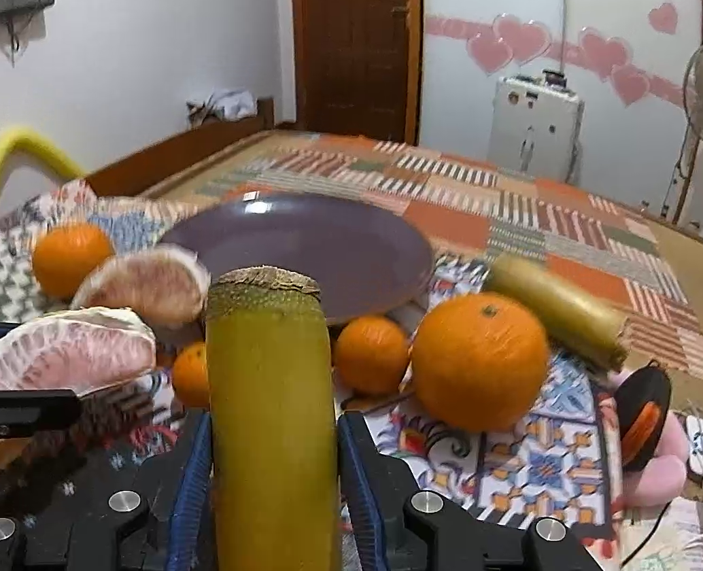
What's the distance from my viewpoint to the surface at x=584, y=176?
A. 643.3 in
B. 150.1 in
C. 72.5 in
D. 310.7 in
C.
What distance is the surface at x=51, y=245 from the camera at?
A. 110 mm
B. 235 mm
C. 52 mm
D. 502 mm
B.
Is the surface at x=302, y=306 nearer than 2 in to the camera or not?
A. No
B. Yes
A.
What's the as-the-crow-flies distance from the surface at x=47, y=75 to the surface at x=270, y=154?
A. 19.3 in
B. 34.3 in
B.
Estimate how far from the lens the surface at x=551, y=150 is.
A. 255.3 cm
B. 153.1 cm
B.
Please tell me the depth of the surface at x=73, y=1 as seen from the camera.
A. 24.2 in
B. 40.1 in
B.
